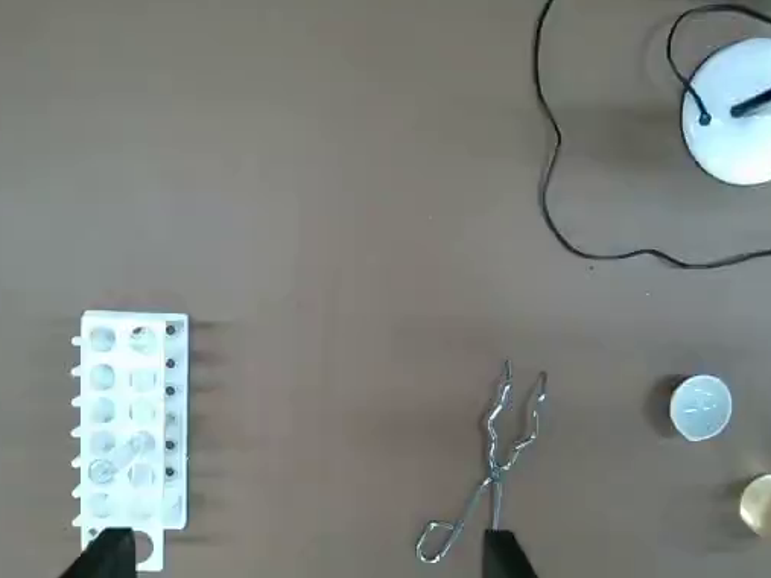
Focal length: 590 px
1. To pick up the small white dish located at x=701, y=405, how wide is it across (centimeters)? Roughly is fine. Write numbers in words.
Seven centimetres
